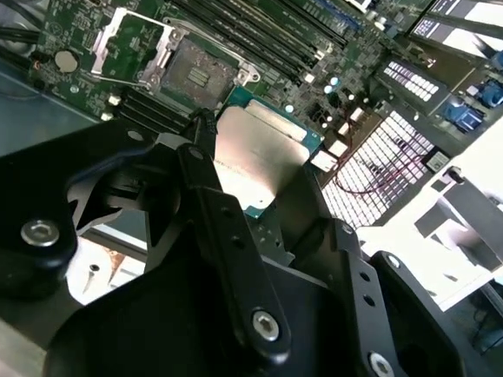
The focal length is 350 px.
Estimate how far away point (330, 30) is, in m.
0.31
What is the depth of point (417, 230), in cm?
46.5
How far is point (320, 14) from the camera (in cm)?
30.3
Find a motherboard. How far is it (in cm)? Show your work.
Pixel: (157, 43)
Edges: (32, 57), (412, 57)
Size in the image = 412 - 32 = 380 px
Real size ≈ 33.0 cm
Distance from the camera = focal length * real size / size in the image = 350 * 33.0 / 380 = 30.4 cm
